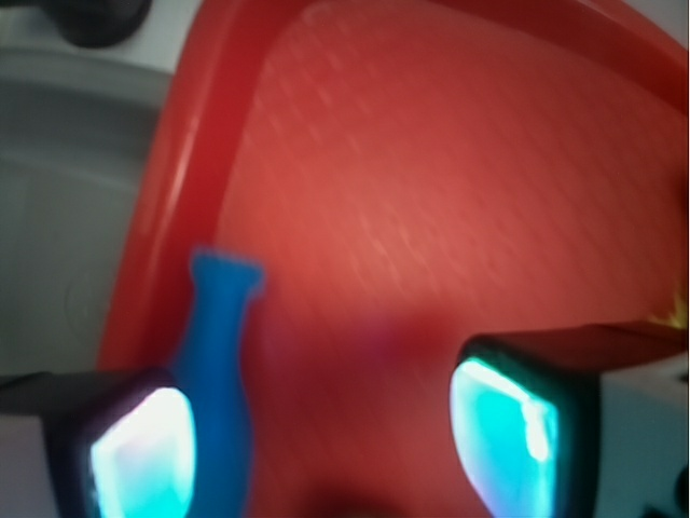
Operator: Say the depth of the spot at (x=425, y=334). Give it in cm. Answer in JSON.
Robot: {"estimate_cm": 11.2}
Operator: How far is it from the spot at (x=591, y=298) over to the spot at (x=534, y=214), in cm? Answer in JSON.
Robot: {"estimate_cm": 3.4}
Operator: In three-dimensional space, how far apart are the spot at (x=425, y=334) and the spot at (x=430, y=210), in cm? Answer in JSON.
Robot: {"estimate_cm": 3.9}
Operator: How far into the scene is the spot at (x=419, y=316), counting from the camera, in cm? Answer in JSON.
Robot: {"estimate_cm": 11.2}
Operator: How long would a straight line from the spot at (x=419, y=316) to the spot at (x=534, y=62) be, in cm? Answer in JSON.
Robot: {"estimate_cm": 9.5}
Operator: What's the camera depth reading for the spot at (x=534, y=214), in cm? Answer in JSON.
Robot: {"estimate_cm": 11.4}
